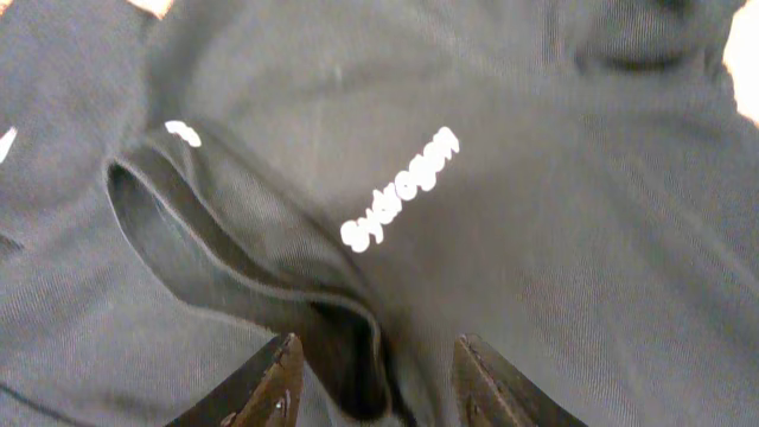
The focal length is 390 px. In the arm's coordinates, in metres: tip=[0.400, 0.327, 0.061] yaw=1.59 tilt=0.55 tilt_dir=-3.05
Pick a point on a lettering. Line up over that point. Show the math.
Lettering: at (399, 189)
Where the gripper would land: (383, 315)
Gap right in the picture ≈ 0.007 m
Gap up in the picture ≈ 0.053 m
Picture right, in the arm's axes = (cos(yaw), sin(yaw)) = (cos(1.59), sin(1.59)) = (-0.019, 1.000)
Picture up, in the arm's axes = (-sin(yaw), cos(yaw)) = (-1.000, -0.019)
Move = gap right × picture right + gap up × picture up = 0.007 × (-0.019, 1.000) + 0.053 × (-1.000, -0.019) = (-0.053, 0.006) m
New position = tip + move = (0.400, 0.327) + (-0.053, 0.006) = (0.347, 0.333) m
Length of the move = √((-0.053)² + 0.006²) = 0.053 m
Lined up before the move (within 0.02 m)? 0.053 ≥ 0.02, so no
